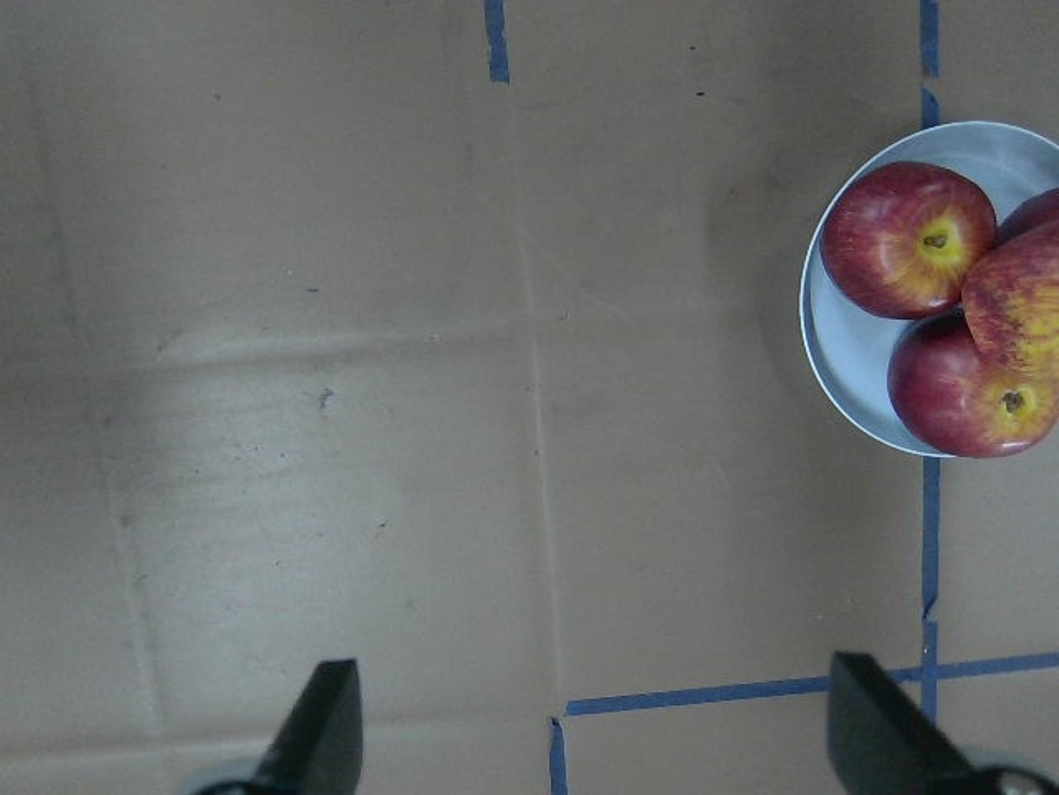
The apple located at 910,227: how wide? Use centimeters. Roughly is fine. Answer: 7
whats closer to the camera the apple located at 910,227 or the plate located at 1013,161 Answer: apple
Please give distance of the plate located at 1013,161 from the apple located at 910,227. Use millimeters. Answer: 115
